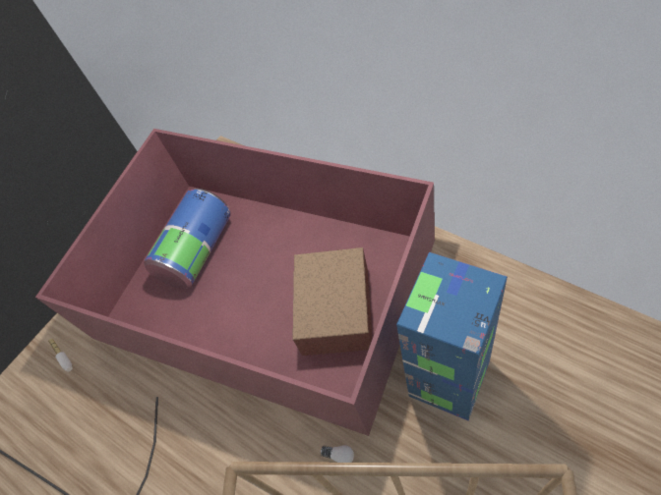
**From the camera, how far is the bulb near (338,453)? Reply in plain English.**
I'd estimate 56.9 centimetres.

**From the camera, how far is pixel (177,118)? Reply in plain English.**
I'd estimate 200.3 centimetres.

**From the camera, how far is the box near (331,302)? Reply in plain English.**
I'd estimate 62.3 centimetres.

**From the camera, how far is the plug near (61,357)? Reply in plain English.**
I'd estimate 69.6 centimetres.

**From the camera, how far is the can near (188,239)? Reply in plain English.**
I'd estimate 69.6 centimetres.

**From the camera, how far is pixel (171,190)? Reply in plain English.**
I'd estimate 78.9 centimetres.

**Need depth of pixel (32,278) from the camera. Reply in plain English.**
111.9 centimetres from the camera.

